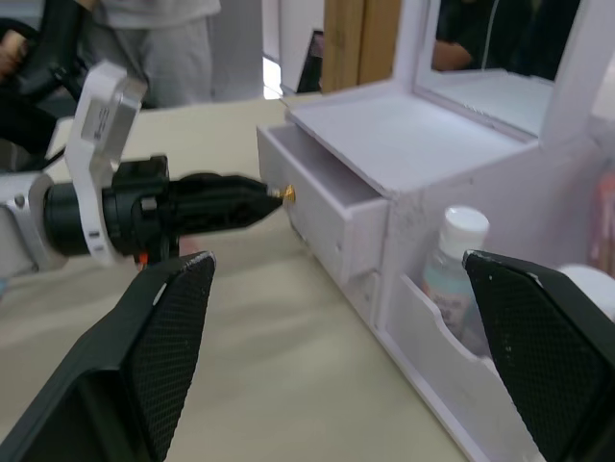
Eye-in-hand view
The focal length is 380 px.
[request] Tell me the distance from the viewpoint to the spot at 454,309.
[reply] 0.211 meters
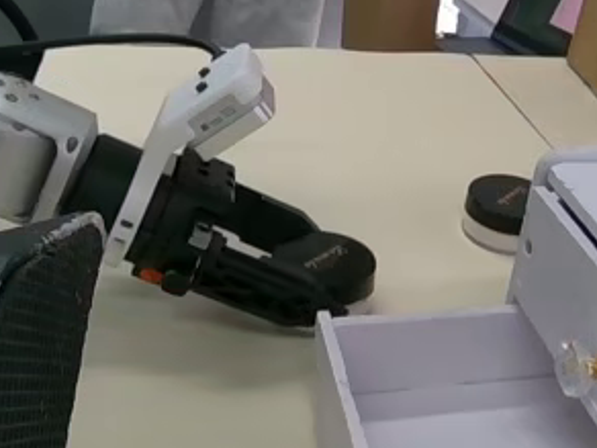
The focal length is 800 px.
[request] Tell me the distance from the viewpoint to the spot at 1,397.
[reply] 0.071 meters
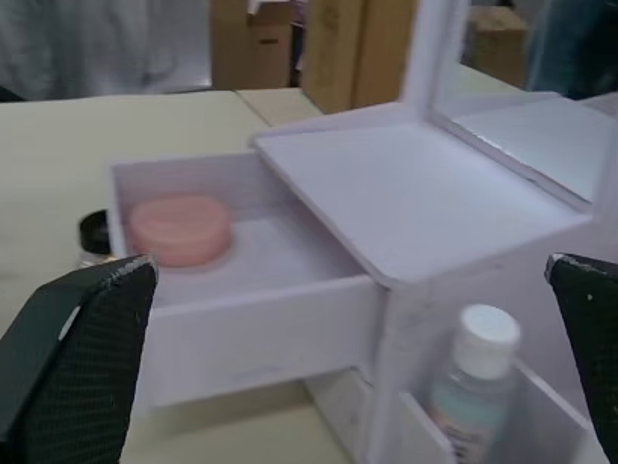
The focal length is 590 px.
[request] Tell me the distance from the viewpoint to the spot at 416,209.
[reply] 0.290 meters
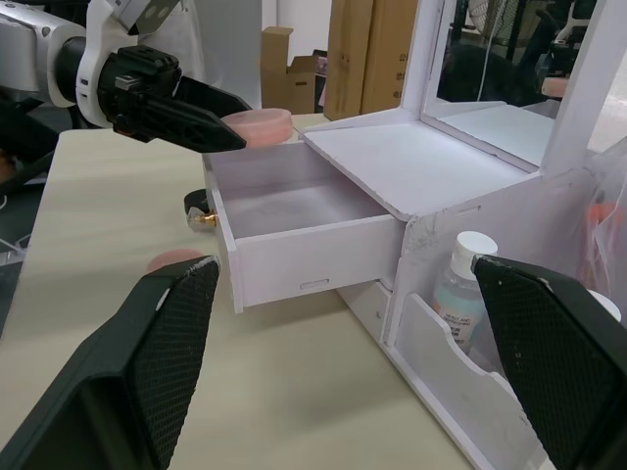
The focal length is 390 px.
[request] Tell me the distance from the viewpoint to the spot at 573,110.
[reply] 0.235 meters
